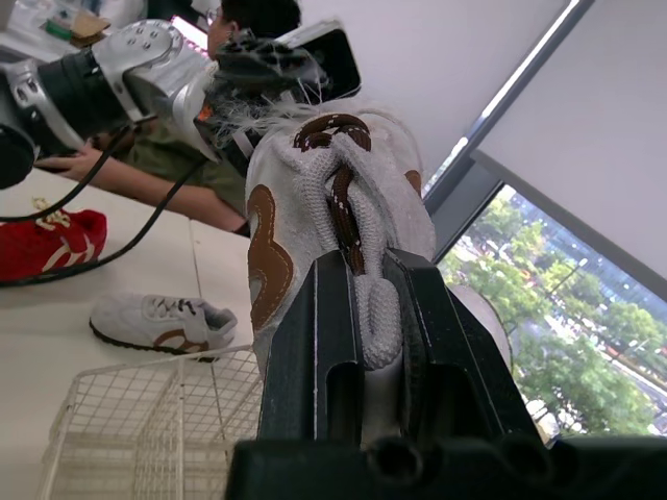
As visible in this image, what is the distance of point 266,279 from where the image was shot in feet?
0.359

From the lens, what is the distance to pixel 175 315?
454 mm

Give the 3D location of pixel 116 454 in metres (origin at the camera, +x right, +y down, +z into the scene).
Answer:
(-0.183, 0.176, 0.343)

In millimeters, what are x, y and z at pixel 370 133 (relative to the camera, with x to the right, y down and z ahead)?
(12, -35, 125)

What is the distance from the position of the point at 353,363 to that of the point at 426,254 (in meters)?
0.050

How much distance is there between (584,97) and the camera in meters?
0.993

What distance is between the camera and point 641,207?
0.875 meters

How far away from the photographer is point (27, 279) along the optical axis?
425 millimetres

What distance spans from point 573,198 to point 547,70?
1.248ft

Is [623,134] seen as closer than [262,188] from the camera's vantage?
No

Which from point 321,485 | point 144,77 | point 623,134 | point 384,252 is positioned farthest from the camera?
point 623,134

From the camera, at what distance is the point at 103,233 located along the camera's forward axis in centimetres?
49.6

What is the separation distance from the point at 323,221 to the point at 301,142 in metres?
0.032

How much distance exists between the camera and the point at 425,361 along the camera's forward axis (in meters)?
0.063

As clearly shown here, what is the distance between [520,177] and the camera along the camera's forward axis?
109.4cm

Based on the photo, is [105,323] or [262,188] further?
[105,323]

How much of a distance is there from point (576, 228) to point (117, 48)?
3.288 ft
